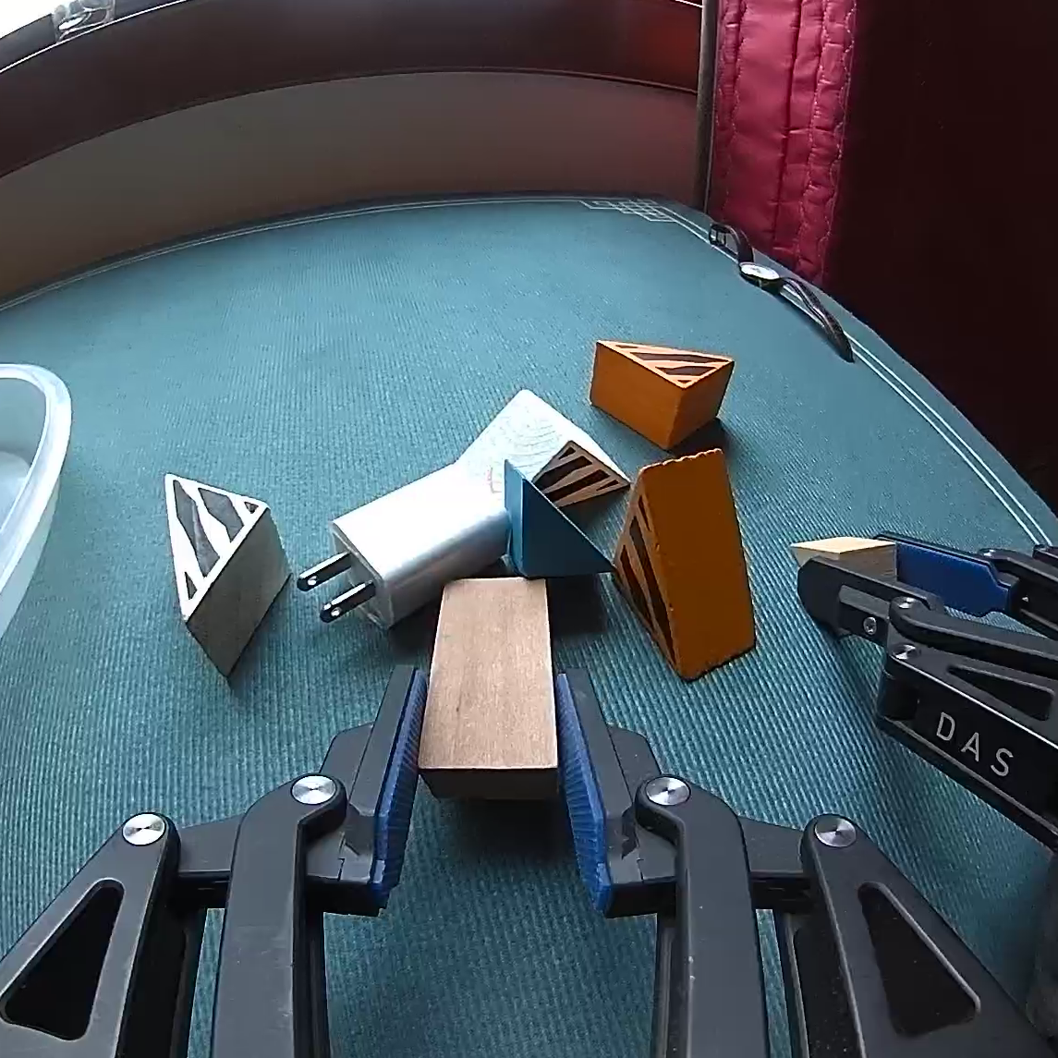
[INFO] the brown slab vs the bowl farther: The bowl.
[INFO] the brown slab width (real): 2.7 centimeters.
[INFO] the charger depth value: 14.5 centimeters.
